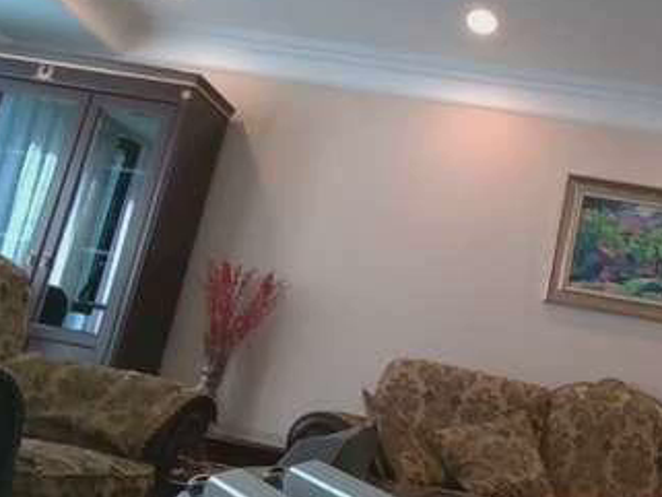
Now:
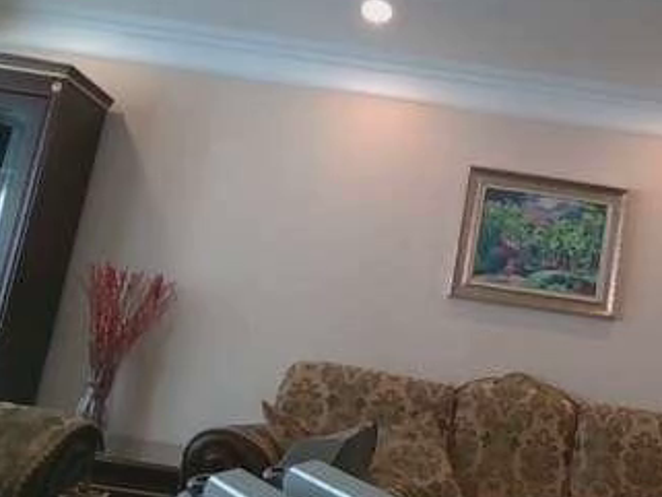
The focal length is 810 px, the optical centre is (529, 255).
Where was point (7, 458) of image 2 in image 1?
[132, 418]
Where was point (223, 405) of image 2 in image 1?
[327, 395]
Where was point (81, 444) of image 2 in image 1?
[198, 412]
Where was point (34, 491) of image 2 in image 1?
[154, 452]
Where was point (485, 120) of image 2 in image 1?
[584, 130]
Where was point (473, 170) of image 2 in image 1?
[571, 178]
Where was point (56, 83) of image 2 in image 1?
[186, 91]
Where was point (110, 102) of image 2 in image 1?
[232, 111]
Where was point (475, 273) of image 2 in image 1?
[571, 279]
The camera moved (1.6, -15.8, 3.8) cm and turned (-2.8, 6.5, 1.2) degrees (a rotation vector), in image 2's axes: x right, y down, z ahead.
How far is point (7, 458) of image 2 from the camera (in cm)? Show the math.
Same point in image 1: (132, 418)
Lens distortion: too large to triangulate
Depth ≈ 214.7 cm
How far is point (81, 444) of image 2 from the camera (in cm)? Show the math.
Same point in image 1: (198, 412)
Lens distortion: small
With the camera's turn undone = (198, 412) rotated by (2.8, -6.5, -1.2) degrees = (92, 387)
Parallax in y = 387 - 444 = -57 px
Pixels from centre = 387 - 255 = 132 px
Depth = (focal length * move down - pixels from centre * move ahead) / parallax = (810 * (-15.8) - 132 * 3.8) / (-57) = (-12798 - 501.6) / (-57) = -13299.6 / (-57) = 233.3 cm
